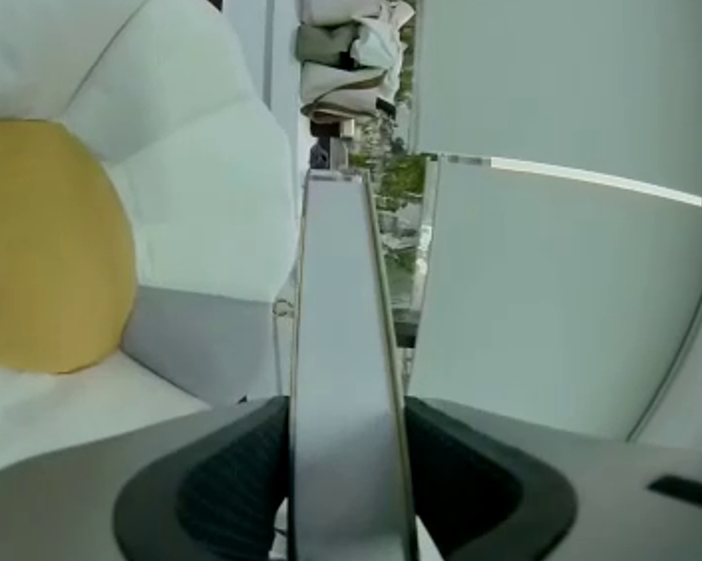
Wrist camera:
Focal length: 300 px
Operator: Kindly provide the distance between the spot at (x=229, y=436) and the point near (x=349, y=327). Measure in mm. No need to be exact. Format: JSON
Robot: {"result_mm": 58}
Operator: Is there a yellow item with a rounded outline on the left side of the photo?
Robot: Yes, there is.
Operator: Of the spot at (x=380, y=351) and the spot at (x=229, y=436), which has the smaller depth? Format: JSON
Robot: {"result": "spot at (x=229, y=436)"}
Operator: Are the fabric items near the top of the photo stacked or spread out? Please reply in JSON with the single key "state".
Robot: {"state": "stacked"}
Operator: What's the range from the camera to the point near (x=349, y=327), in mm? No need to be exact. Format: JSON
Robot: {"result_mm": 117}
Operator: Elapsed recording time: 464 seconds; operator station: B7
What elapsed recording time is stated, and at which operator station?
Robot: The stated elapsed recording time is 464 seconds, at operator station B7.
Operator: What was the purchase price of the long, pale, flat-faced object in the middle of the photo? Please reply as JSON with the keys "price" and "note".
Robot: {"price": null, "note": "The price cannot be determined from the photo."}
